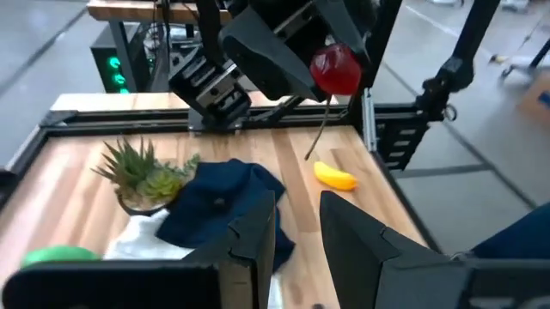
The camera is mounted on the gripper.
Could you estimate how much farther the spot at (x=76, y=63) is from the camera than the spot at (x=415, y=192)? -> 0.96 metres
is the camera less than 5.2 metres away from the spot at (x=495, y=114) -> yep
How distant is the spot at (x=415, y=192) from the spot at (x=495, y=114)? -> 1.64 metres
